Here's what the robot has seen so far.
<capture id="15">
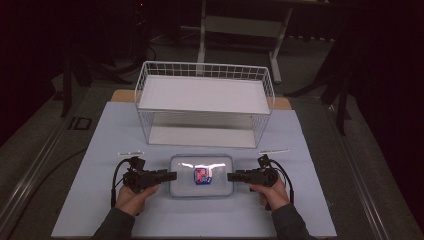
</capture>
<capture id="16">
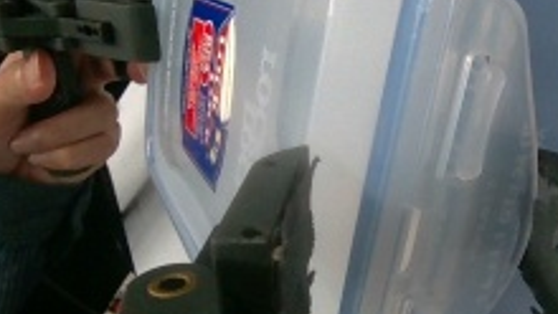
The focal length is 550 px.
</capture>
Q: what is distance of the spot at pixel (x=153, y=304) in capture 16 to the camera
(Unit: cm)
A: around 6.9 centimetres
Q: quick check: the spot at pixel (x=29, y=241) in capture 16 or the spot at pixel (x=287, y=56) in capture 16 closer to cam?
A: the spot at pixel (x=287, y=56) in capture 16
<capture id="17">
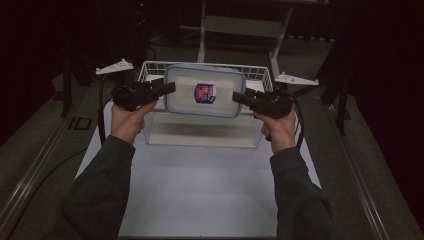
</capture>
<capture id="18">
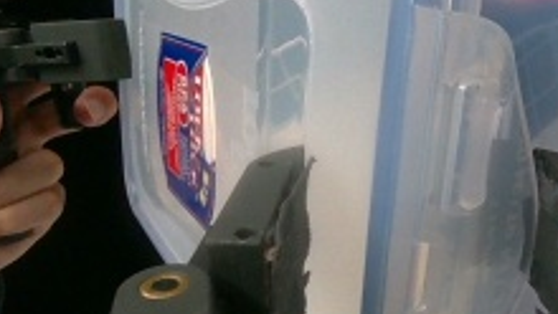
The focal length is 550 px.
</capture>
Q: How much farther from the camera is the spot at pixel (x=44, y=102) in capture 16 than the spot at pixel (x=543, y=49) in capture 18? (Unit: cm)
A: 20.2 centimetres
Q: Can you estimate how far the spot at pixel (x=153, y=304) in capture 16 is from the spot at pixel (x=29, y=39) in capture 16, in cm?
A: around 22.0 centimetres
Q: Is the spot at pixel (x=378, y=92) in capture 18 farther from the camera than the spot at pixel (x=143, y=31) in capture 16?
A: no
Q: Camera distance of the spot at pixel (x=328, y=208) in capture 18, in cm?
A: around 10.2 centimetres
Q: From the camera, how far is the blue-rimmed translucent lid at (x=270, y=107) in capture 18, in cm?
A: around 14.0 centimetres
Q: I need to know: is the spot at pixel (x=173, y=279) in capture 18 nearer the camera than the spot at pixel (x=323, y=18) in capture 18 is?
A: yes
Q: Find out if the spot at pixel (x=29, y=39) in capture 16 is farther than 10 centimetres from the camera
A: yes
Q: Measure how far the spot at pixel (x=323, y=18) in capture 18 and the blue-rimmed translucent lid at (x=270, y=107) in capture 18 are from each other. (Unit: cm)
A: around 4.6 centimetres
